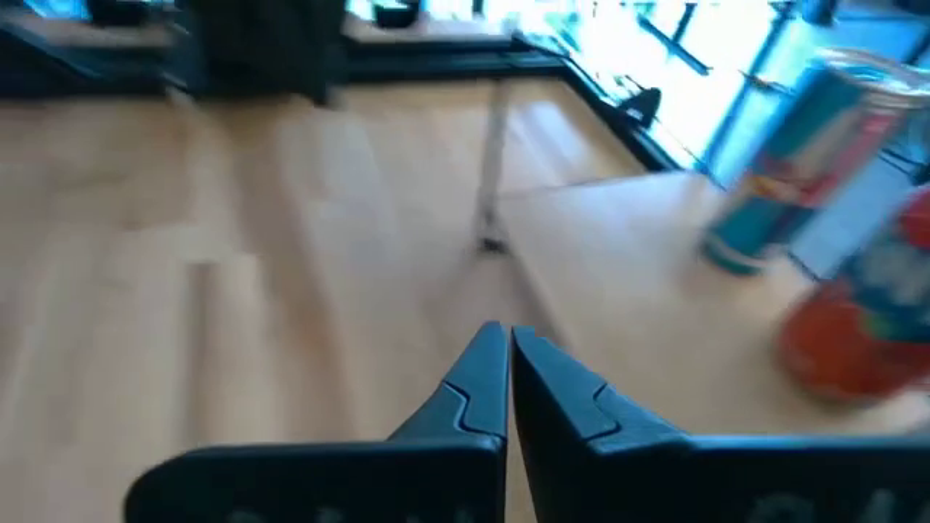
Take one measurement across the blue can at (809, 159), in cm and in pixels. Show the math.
Real span ≈ 5.0 cm
Endpoints: (771, 122), (837, 186)
Span in pixels = √((837 − 771)² + (186 − 122)²) = 92 px
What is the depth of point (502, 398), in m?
0.069
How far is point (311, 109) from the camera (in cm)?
46.2
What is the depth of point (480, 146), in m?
0.458
